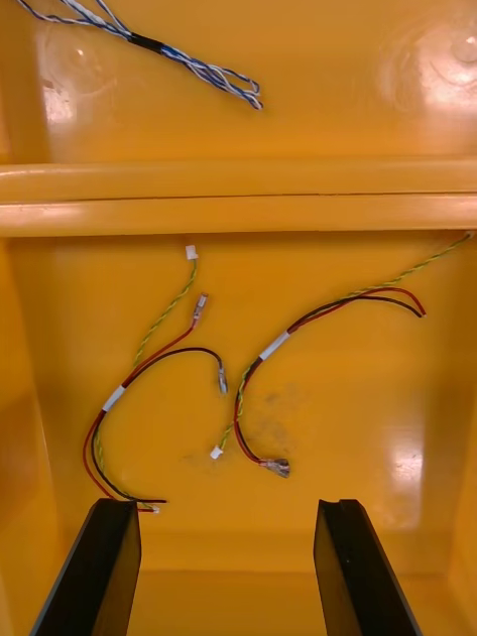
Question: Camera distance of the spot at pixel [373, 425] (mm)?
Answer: 276mm

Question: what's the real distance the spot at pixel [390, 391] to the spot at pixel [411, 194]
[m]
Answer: 0.144m

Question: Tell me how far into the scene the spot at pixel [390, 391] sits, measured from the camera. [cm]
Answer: 26.8cm

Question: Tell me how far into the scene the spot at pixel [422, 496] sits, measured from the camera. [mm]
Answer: 293mm

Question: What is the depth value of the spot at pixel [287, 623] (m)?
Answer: 0.283m

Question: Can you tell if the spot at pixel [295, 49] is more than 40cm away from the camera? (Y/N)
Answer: N

